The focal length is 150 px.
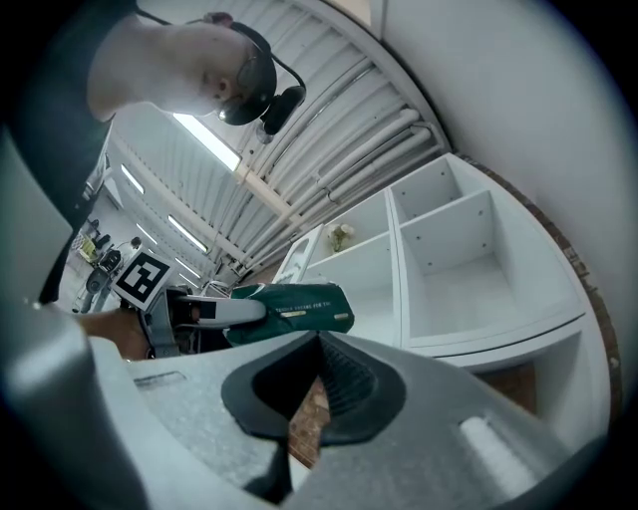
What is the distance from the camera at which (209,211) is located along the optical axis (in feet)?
9.022

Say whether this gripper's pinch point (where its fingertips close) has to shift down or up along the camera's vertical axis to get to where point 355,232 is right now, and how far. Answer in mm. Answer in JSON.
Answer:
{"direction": "up", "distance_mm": 163}

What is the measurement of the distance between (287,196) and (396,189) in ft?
5.621

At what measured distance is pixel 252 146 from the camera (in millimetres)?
1589

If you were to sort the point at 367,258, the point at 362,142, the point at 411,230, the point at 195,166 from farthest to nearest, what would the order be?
1. the point at 195,166
2. the point at 362,142
3. the point at 367,258
4. the point at 411,230

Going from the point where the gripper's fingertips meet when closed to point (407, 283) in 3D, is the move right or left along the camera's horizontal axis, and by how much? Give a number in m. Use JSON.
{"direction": "right", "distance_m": 0.185}

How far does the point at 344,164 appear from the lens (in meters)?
1.159

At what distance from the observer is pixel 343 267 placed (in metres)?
0.595

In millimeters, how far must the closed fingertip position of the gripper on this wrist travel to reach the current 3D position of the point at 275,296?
87

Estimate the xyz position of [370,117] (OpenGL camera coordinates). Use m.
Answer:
(0.486, 1.312, -1.111)

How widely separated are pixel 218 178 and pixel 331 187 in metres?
1.985

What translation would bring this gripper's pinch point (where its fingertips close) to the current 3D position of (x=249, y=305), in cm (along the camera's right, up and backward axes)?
(-7.4, -0.7, -5.4)

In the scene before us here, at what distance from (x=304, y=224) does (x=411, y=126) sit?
5.081ft

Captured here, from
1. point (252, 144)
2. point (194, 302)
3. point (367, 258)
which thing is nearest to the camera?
point (194, 302)

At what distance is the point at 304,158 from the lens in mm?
1599

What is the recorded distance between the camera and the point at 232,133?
148.4 centimetres

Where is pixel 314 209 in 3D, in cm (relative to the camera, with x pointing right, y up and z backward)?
(-5.6, 47.4, -158.9)

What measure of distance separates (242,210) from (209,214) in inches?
42.56

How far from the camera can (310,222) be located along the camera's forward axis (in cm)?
180.6

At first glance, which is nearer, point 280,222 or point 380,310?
point 380,310

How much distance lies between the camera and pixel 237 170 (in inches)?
66.65

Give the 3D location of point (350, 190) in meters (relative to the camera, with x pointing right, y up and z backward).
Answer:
(0.286, 0.585, -1.328)

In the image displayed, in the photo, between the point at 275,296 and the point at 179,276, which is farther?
the point at 179,276

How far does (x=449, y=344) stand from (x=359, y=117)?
69.64 inches

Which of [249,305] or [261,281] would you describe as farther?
[261,281]

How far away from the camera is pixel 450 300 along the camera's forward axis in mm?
381

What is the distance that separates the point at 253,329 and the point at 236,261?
3787mm
